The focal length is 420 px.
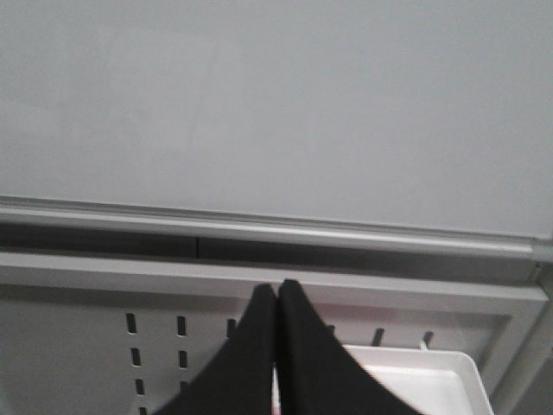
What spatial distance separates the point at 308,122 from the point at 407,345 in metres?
0.224

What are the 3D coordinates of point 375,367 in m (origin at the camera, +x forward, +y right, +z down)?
(0.356, 0.080, 0.141)

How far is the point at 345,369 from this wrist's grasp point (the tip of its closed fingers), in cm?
4.5

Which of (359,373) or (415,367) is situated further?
(415,367)

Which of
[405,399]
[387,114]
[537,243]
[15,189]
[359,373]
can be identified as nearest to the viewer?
[359,373]

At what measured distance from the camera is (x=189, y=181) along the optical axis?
0.909 ft

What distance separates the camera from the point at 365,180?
276 mm

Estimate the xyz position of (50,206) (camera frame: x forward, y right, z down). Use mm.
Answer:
(283, -152, 5)

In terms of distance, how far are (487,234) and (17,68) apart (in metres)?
0.314

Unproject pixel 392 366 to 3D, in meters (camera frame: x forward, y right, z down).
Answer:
(0.356, 0.094, 0.140)

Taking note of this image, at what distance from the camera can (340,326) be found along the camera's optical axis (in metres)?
0.357

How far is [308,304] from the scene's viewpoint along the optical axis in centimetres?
9.8

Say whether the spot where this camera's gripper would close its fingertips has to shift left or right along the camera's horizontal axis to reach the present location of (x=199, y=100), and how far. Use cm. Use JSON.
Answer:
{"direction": "left", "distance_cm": 4.8}

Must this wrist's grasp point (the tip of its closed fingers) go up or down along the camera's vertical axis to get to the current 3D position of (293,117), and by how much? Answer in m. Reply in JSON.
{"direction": "up", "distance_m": 0.081}

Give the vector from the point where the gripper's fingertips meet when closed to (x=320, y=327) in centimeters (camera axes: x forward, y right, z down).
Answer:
(-2.9, 0.8, -0.5)

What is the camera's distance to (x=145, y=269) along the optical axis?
0.316m

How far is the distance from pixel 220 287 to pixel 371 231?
0.129 meters

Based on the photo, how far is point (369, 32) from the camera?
23.0 cm

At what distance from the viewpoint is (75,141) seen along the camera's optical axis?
0.259 metres

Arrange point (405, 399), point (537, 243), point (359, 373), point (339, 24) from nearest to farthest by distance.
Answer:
point (359, 373), point (339, 24), point (537, 243), point (405, 399)

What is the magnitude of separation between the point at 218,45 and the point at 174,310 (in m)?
0.217

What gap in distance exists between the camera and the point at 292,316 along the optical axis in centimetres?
9.2

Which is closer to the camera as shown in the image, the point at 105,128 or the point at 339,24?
the point at 339,24

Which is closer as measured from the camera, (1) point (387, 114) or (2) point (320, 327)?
(2) point (320, 327)

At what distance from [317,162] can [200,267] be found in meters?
0.121

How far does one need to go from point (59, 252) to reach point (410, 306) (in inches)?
10.35

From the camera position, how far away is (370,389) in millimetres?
68
